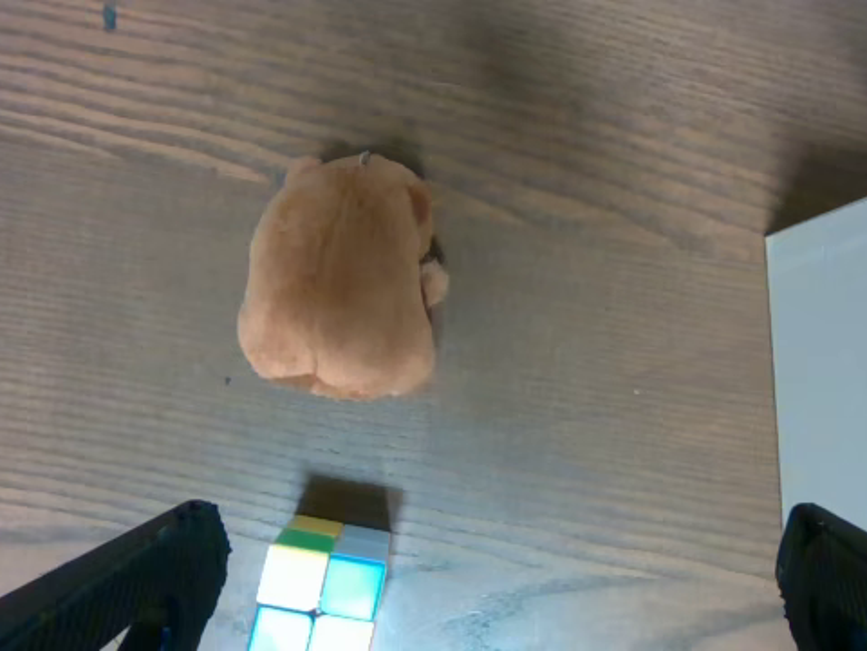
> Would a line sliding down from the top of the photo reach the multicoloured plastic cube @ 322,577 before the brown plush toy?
no
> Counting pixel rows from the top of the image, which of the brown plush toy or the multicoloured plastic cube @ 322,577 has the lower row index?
the brown plush toy
